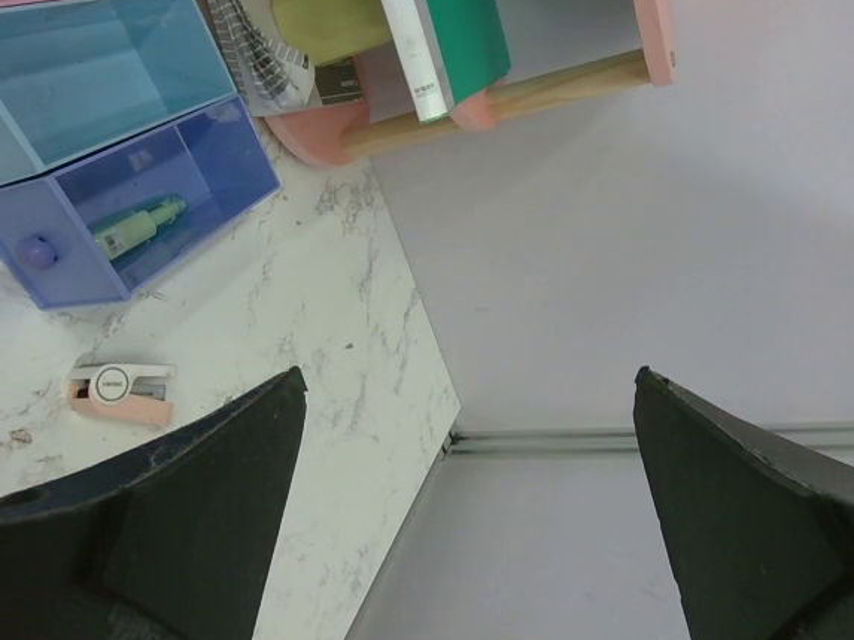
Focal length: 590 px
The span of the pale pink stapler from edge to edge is 1.3 inches.
